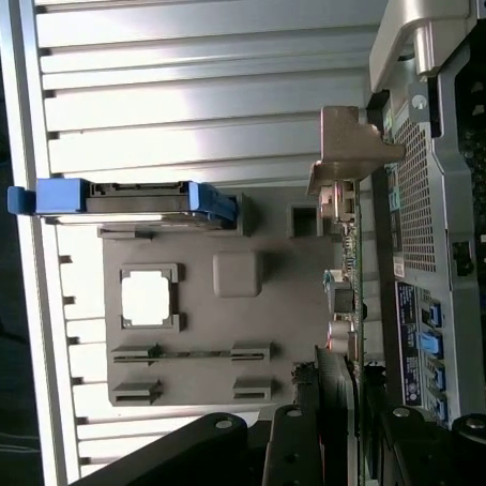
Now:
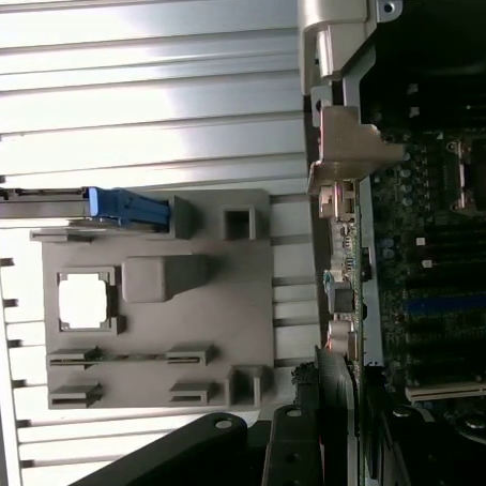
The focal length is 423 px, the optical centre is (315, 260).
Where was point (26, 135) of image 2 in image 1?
[85, 132]
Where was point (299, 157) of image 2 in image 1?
hidden
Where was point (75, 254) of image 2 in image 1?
[136, 251]
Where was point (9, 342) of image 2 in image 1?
[68, 339]
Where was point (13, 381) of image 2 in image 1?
[72, 378]
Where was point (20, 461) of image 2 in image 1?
[79, 458]
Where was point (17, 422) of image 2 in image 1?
[76, 419]
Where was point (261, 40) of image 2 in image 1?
[322, 38]
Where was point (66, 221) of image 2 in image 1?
[160, 215]
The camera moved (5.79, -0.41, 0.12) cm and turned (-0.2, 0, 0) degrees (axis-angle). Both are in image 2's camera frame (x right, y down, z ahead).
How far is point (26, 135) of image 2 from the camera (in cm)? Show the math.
In image 1: (85, 132)
Lens distortion: too large to triangulate
Depth ≈ 40.4 cm
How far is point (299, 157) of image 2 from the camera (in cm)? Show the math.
In image 1: hidden, so can't triangulate
Depth ≈ 40.5 cm
